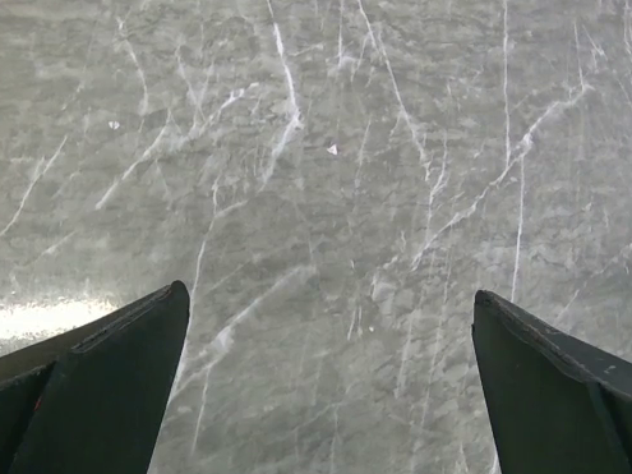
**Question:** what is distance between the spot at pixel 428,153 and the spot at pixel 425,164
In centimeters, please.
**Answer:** 1.2 cm

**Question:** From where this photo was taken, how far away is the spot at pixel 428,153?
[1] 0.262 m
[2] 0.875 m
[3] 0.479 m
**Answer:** [3] 0.479 m

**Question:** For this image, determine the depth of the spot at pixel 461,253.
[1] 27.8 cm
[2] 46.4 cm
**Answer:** [2] 46.4 cm

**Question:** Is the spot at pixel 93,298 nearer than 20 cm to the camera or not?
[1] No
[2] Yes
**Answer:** [1] No

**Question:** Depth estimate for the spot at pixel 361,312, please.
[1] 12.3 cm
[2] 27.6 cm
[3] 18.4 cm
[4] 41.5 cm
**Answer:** [4] 41.5 cm

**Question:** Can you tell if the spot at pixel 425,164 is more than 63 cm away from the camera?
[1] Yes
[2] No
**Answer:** [2] No

